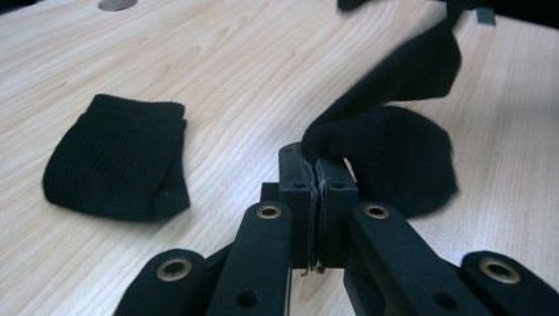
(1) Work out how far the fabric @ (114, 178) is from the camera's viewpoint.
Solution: About 18.2 centimeters.
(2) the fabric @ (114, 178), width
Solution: I'd estimate 8.0 centimeters.
